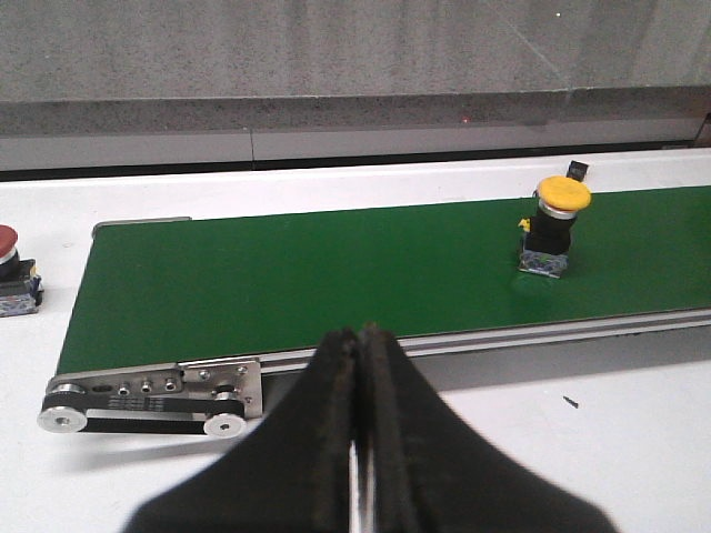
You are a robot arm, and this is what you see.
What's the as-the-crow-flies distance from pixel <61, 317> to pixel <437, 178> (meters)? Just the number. 0.420
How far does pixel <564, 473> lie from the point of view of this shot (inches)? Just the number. 15.2
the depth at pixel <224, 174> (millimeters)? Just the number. 639
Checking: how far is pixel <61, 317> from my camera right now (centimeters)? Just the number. 46.9
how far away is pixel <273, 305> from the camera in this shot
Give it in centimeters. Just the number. 40.0
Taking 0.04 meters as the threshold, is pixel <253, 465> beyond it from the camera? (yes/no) yes
